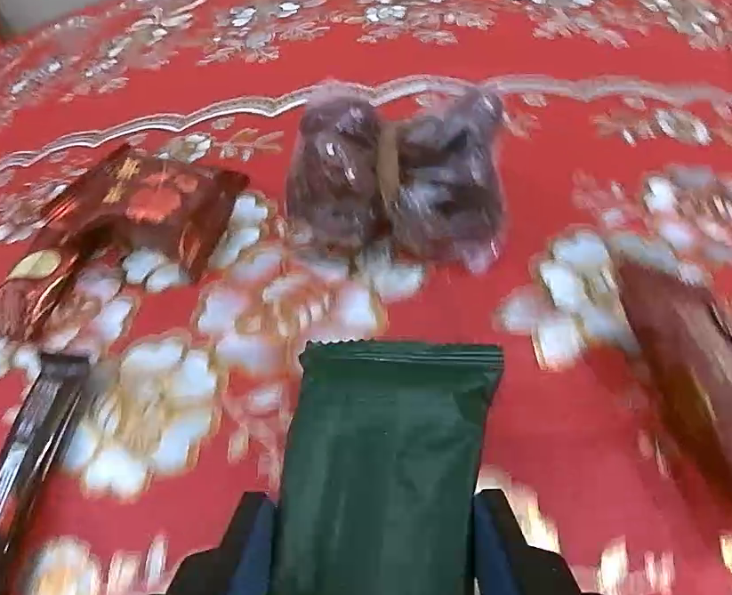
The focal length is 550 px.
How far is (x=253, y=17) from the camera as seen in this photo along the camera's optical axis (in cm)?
35.2

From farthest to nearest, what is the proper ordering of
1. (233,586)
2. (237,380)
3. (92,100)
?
(92,100), (237,380), (233,586)

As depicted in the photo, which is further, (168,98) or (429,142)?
(168,98)

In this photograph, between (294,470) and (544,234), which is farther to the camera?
(544,234)

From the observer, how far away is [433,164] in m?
0.17

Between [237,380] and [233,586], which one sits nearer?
[233,586]

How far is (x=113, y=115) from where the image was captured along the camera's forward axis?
288mm

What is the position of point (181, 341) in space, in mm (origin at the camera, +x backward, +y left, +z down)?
(-174, 61, 13)

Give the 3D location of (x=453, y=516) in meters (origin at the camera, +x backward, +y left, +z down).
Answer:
(-0.106, -0.018, 0.045)

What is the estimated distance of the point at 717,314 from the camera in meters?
0.12

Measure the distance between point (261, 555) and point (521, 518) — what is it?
66 millimetres

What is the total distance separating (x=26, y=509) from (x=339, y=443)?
10.4cm

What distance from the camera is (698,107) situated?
0.23 m

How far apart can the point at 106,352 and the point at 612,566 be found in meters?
0.17

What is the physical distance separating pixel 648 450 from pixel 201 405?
0.13 meters

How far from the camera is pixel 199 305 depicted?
0.18 metres

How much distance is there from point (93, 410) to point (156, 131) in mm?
163

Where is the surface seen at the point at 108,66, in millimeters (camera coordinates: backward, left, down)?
(-344, 185, -173)

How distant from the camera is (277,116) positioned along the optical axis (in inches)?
9.95

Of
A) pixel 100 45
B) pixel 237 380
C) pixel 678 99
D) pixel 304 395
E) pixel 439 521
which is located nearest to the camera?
pixel 439 521

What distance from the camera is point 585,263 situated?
17.3 centimetres

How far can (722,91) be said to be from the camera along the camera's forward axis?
9.42 inches

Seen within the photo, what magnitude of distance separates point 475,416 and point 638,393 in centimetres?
5.7
